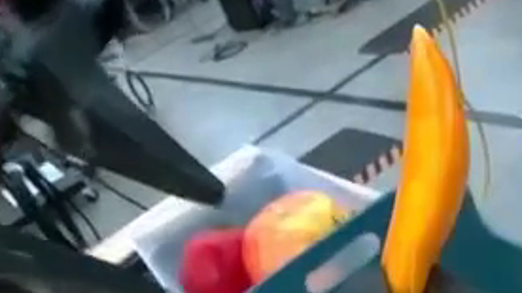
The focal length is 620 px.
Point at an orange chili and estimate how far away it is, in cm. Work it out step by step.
Pixel: (424, 169)
Opposite edges: (398, 188), (462, 197)
Span in pixels = √((462 - 398)² + (197 - 188)²) = 65 px
Physical span ≈ 1.1 cm
Depth = focal length · physical span / span in pixels = 620 · 1.1 / 65 = 10.5 cm
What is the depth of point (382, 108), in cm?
276.4
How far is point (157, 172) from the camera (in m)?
0.212
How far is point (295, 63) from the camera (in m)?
3.790
